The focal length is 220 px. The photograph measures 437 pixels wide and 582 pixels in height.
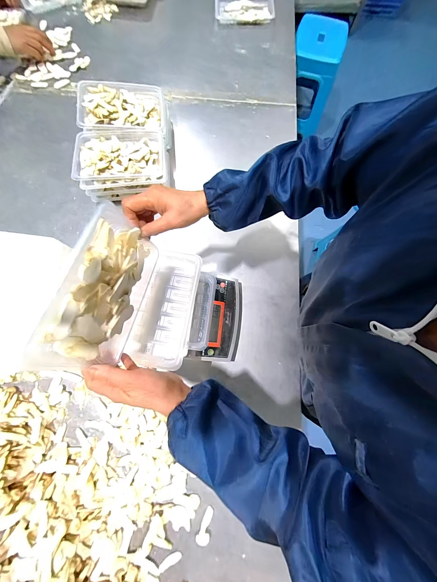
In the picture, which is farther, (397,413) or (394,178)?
(394,178)

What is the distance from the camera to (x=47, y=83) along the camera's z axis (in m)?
0.666

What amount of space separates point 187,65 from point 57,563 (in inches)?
47.87

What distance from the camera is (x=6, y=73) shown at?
0.695 metres

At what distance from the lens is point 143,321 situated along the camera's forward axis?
41.8 centimetres

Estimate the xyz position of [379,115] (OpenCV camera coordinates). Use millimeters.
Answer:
(192, -209, 244)

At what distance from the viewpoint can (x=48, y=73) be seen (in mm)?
671

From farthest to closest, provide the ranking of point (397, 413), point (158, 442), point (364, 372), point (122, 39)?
point (122, 39) > point (158, 442) > point (364, 372) > point (397, 413)

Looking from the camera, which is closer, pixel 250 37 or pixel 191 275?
pixel 191 275

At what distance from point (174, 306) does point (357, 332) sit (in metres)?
0.305

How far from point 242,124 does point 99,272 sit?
63.0 centimetres

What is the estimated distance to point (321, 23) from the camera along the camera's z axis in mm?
966

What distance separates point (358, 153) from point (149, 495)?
673 millimetres

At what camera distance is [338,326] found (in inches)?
8.94

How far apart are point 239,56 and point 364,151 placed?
31.07 inches

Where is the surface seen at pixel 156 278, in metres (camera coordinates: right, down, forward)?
(-0.123, -0.028, 0.436)

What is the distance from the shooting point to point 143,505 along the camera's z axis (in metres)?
0.456

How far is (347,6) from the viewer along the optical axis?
4.590ft

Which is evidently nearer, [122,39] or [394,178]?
[394,178]

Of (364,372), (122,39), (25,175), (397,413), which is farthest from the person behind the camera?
(122,39)

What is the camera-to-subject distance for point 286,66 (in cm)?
67.7

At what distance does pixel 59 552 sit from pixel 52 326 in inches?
16.56

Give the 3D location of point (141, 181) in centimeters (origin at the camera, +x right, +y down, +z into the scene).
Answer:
(-18.6, -27.1, 51.9)
